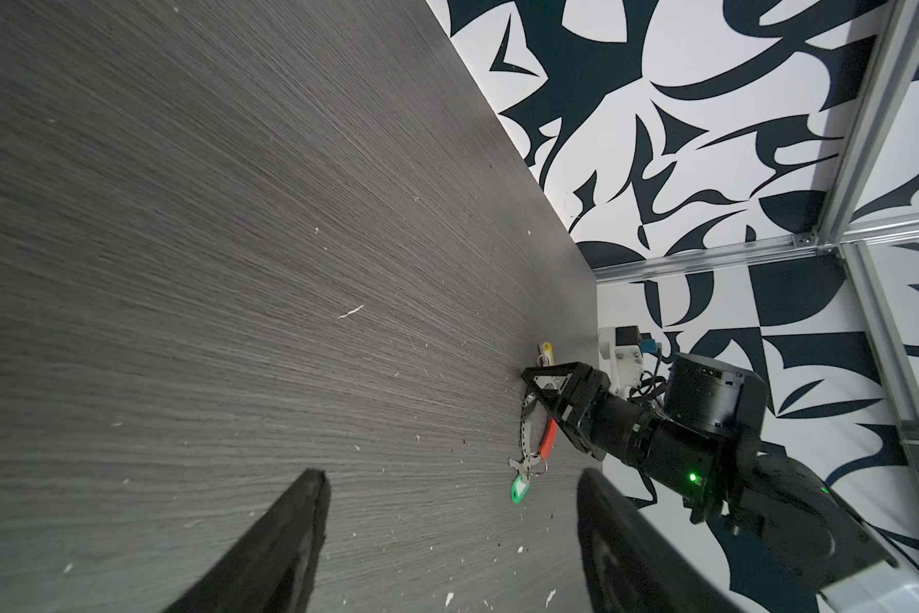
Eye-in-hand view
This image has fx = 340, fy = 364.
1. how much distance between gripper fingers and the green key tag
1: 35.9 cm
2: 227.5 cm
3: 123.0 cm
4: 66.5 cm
1
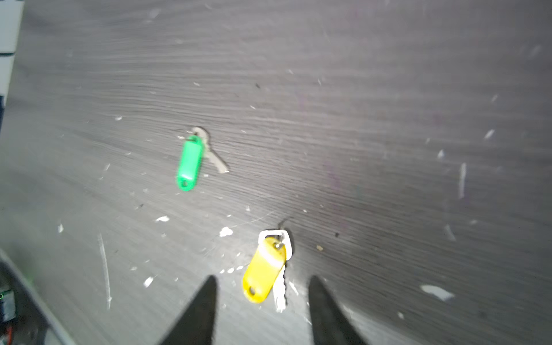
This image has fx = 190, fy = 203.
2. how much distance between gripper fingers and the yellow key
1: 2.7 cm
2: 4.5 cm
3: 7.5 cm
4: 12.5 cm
2
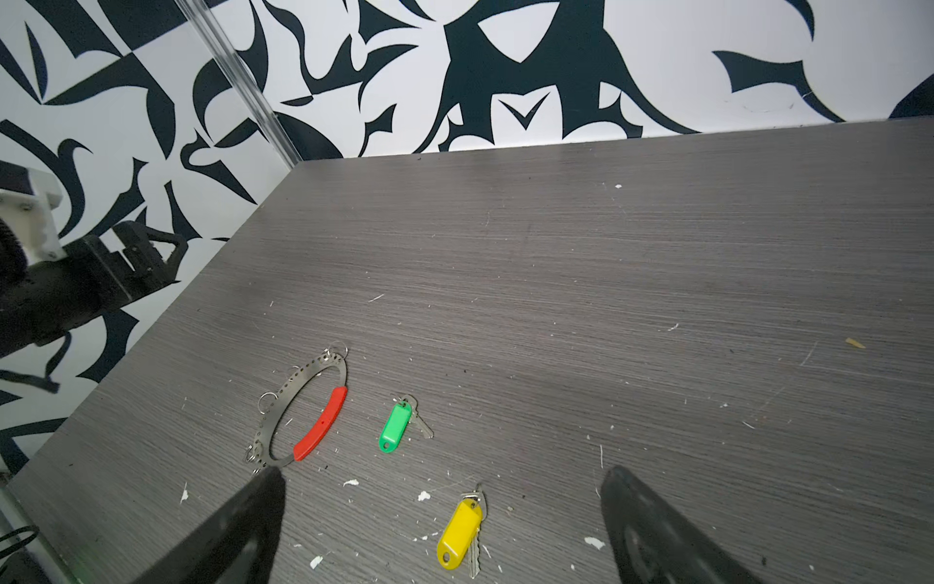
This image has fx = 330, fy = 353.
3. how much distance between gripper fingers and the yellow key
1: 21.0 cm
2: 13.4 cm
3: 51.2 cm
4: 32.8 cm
1
